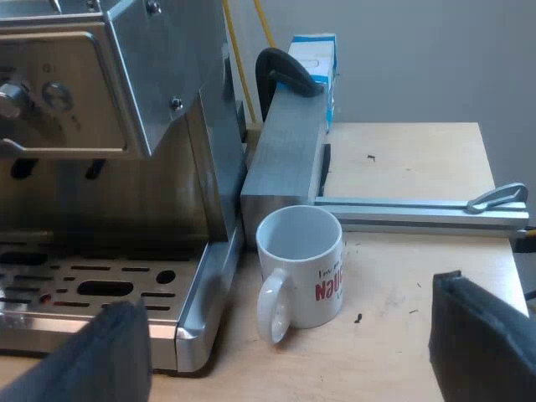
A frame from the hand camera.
If the image were cropped to keep only x < width / 2, would the part of the espresso machine at (123, 167) be cut out?
=> no
Swinging the camera left or right would put the espresso machine at (123, 167) farther from the centre of view. Which is it?
=> right
